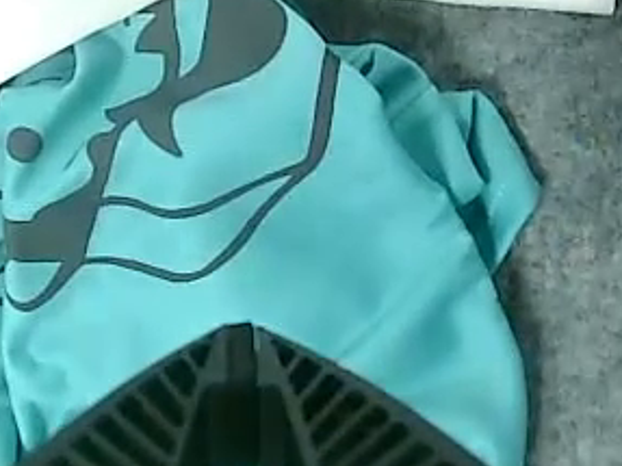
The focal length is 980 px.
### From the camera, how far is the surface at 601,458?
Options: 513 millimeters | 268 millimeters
268 millimeters

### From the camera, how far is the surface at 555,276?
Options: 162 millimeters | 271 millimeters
271 millimeters

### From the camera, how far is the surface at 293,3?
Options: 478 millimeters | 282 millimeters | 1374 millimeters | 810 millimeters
282 millimeters

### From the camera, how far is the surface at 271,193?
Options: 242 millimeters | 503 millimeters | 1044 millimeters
242 millimeters

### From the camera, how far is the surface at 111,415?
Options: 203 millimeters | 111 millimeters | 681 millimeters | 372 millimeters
111 millimeters

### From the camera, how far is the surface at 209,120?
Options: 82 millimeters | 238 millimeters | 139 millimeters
238 millimeters

